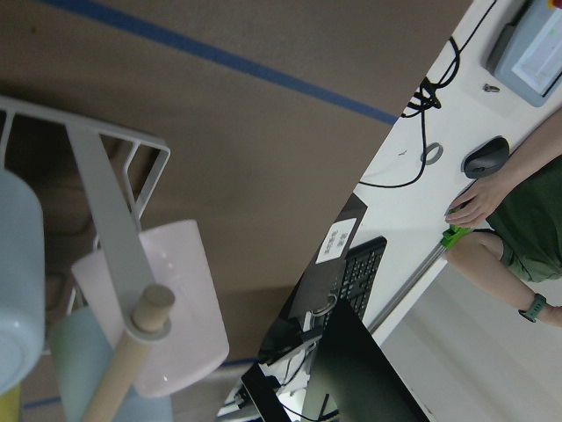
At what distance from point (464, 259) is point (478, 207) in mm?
171

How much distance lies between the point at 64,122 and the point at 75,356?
0.484ft

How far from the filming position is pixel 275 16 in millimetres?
295

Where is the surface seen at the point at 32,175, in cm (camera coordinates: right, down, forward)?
(-17.0, -2.3, 27.7)

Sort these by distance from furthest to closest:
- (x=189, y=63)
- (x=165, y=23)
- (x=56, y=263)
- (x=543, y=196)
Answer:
(x=543, y=196) → (x=56, y=263) → (x=189, y=63) → (x=165, y=23)

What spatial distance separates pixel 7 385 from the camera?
0.162 meters

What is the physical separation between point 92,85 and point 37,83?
3.1 centimetres

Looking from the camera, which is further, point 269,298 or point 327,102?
point 269,298

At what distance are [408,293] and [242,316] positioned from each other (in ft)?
2.167

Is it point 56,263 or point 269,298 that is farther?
point 269,298

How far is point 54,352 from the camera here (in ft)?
0.873

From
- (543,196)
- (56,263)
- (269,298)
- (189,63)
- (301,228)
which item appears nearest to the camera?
(189,63)

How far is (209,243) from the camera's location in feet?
1.362

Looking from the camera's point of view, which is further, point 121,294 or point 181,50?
point 181,50

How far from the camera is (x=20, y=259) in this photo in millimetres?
166

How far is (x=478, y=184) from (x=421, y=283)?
330 mm

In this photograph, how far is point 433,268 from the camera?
1.060 metres

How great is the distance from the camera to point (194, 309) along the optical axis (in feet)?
0.731

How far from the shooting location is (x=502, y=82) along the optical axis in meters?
0.641

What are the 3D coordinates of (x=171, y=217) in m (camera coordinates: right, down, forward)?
(-0.100, 0.007, 0.366)

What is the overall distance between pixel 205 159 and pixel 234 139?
0.031 m

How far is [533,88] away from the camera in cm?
69.5

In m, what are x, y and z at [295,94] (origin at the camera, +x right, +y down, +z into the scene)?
(0.012, -0.099, 0.350)
